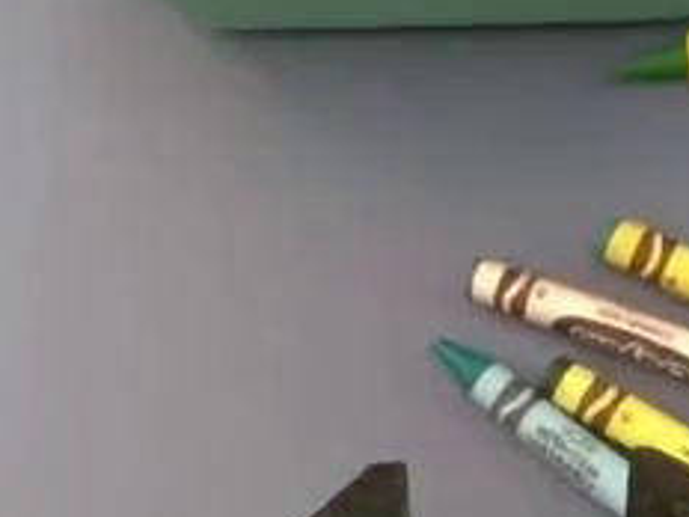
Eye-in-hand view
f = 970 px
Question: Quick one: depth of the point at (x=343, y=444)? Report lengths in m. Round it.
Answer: That's 0.19 m.

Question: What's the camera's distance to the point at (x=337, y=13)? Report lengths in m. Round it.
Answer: Around 0.20 m.

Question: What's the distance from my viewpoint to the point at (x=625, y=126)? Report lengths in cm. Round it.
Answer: That's 19 cm.

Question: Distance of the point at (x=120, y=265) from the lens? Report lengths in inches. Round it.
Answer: The point at (x=120, y=265) sits about 9 in away.

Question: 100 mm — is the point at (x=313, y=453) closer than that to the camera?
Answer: No

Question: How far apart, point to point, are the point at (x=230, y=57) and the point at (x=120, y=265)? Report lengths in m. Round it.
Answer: Looks like 0.05 m.

